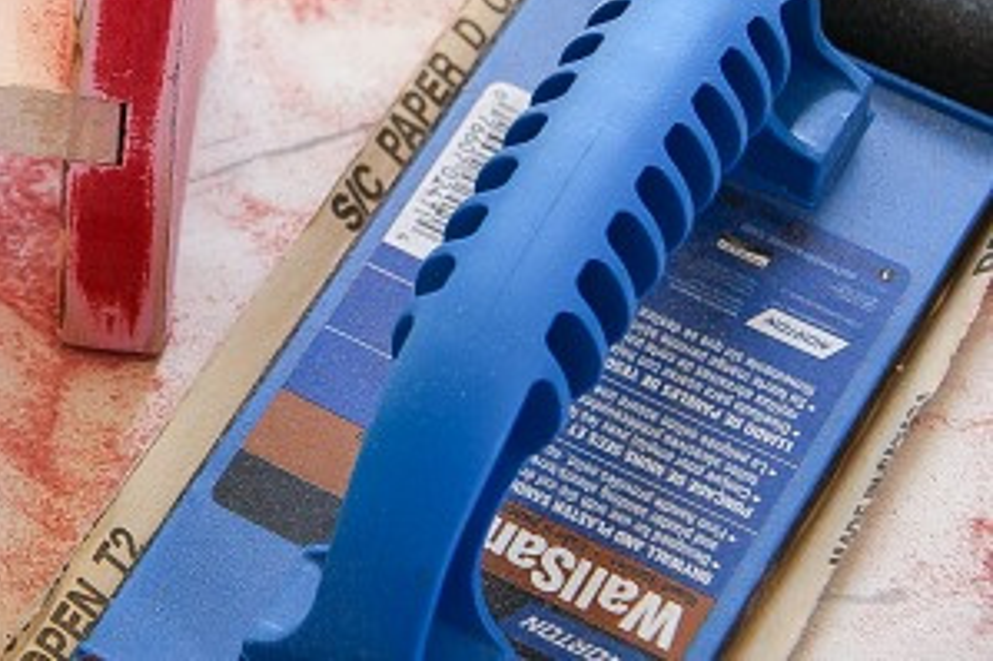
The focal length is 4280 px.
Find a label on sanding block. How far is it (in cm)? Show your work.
Pixel: (456, 171)
Opposite edges: (403, 250), (513, 84)
Span in pixels = √((513 − 403)² + (250 − 84)²) = 199 px
Actual span ≈ 3.2 cm
Distance = focal length × actual span ÷ span in pixels = 4280 × 3.2 ÷ 199 = 68.8 cm
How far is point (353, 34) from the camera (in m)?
0.716
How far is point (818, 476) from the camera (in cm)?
64.1
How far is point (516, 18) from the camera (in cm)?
69.9
